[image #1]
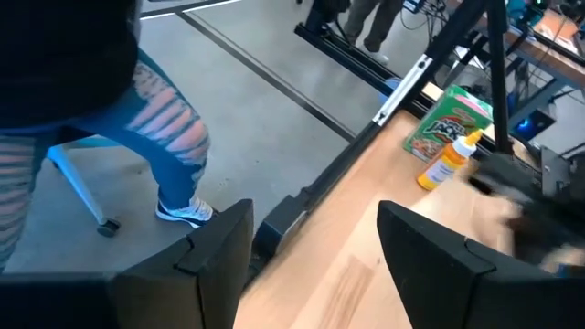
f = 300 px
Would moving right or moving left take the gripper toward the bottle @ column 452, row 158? right
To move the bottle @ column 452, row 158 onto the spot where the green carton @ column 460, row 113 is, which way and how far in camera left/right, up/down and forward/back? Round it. 2 cm to the right; 7 cm up; 2 cm forward
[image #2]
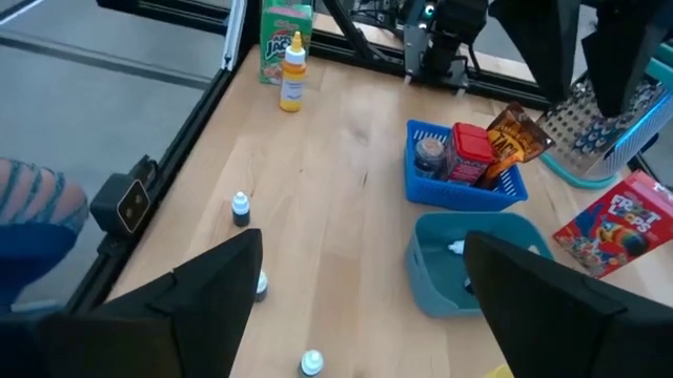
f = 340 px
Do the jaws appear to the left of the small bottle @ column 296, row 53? no
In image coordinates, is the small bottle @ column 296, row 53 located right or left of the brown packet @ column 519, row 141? left
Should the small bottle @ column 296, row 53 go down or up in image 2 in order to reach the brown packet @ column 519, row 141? down
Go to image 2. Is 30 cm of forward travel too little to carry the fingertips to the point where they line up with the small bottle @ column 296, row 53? yes
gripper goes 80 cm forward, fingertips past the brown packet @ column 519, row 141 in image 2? yes
